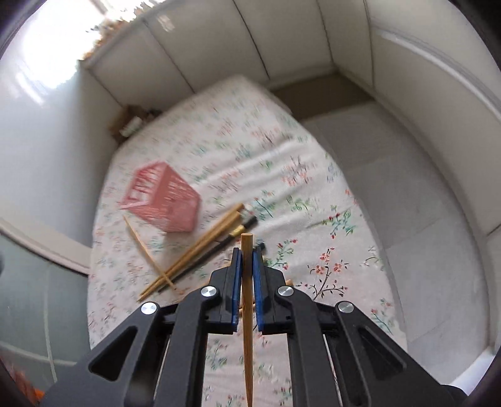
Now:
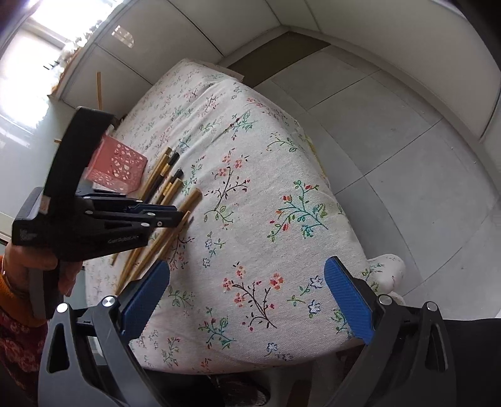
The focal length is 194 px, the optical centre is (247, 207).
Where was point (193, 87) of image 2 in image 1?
[266, 128]
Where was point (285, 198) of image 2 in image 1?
[372, 310]
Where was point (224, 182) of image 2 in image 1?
[321, 281]
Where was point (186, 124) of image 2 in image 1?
[265, 182]
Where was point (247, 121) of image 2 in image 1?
[347, 223]
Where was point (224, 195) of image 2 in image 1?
[320, 293]
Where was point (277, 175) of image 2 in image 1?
[369, 290]
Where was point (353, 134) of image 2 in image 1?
[383, 207]
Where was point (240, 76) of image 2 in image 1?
[288, 111]
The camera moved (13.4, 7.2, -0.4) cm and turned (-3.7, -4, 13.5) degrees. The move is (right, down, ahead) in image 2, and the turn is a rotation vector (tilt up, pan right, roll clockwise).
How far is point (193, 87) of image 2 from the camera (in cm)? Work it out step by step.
Match in image 1: (266, 128)
Lens distortion: too large to triangulate
Depth ≈ 33.8 cm
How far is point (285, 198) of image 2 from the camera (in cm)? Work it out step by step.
Match in image 1: (372, 310)
Lens distortion: too large to triangulate
Depth ≈ 15.1 cm
